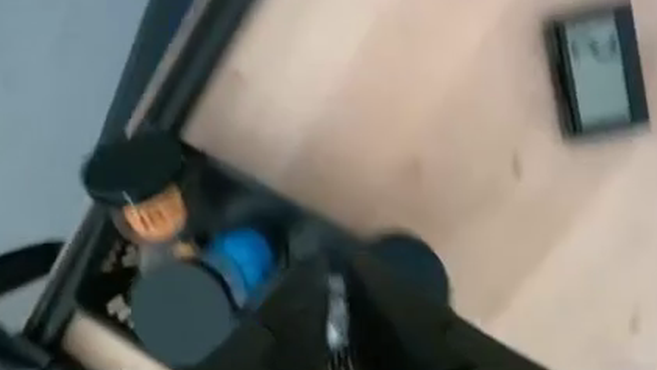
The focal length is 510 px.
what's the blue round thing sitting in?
It's in the dark tray, among the black-topped containers.

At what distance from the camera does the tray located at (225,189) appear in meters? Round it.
0.27 m

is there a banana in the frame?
No, no banana in view.

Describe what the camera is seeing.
A blurry, tilted view of a light wood surface with a dark tray of black-lidded containers, a blue round item in the tray, and a small device with a grey screen off to the upper right.

